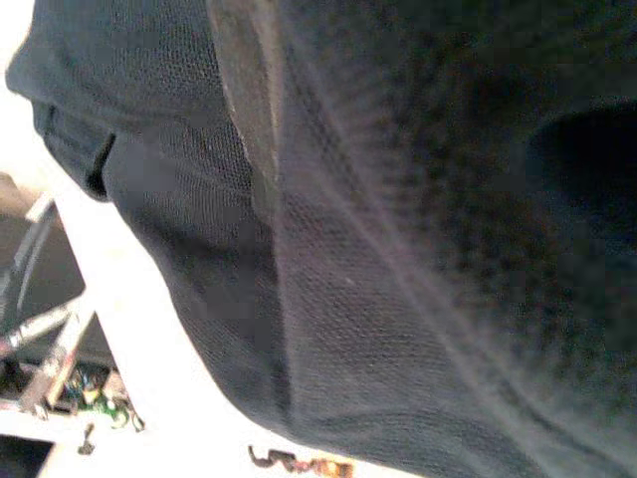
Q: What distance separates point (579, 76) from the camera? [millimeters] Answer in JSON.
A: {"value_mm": 67}
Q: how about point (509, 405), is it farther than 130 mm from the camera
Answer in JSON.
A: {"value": false}
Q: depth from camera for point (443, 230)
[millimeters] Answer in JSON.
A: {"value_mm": 71}
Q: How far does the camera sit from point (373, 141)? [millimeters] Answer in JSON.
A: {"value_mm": 79}
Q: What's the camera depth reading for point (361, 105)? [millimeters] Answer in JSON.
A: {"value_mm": 78}
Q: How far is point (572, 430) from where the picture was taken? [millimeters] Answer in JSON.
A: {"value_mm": 77}
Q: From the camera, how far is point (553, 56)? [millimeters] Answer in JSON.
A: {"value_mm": 67}
